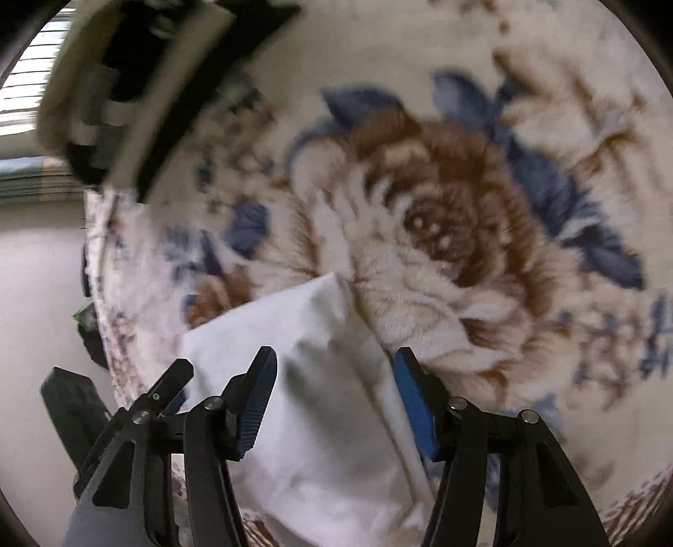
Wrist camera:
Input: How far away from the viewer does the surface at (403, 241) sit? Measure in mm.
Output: 143 millimeters.
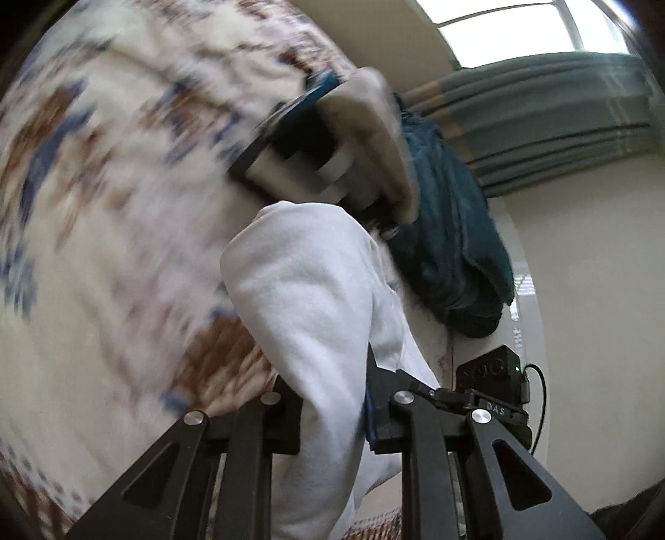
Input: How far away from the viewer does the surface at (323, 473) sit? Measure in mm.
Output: 70 millimeters.
